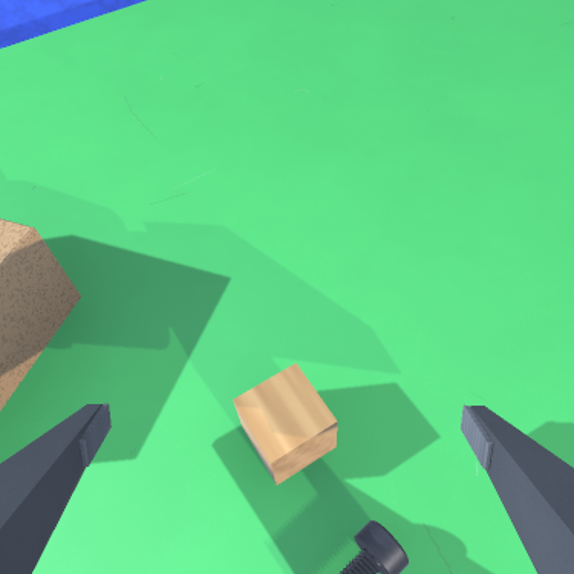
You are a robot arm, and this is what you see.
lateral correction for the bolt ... Right
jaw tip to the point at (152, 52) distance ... 27 cm
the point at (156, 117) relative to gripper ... 7 cm to the left, then 9 cm up, then 16 cm forward
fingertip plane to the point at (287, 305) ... 6 cm
